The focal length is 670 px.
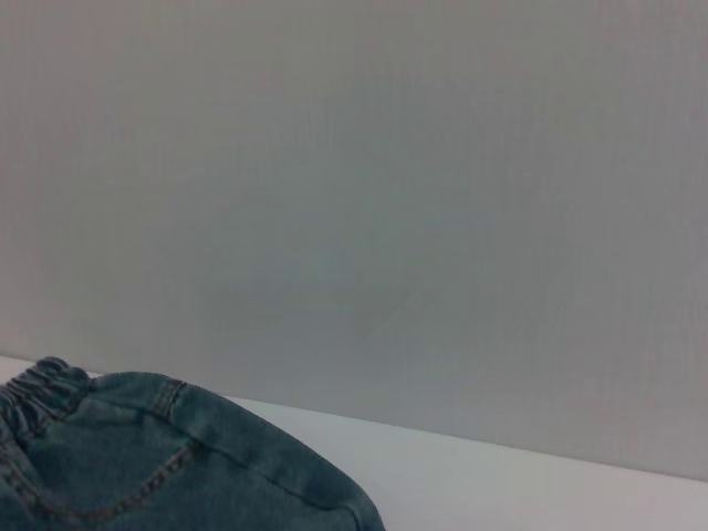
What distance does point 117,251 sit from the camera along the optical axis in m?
0.490

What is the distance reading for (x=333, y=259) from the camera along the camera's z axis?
0.432 meters

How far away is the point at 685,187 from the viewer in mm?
346

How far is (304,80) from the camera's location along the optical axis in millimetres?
389

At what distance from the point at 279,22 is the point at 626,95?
0.191 metres

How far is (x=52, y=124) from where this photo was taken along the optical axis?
460 mm

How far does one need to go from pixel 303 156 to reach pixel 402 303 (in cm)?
11.2

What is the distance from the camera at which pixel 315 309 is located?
45.3 cm

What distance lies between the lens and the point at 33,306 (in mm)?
543

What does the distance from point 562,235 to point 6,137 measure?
1.257 ft

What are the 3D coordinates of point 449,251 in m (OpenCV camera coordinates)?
(0.053, -0.009, 0.402)

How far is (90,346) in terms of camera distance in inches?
21.32

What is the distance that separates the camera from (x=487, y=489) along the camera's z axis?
1.296 feet

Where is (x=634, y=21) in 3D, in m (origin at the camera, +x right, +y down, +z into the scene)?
(0.131, -0.118, 0.325)

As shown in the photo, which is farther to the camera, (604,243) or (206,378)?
(206,378)

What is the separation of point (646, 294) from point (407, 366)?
0.155m

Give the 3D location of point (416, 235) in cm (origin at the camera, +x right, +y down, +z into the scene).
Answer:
(3.3, -1.9, 40.5)

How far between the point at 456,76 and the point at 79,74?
24.6cm

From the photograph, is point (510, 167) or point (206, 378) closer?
point (510, 167)

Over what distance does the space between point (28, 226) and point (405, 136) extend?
304 millimetres
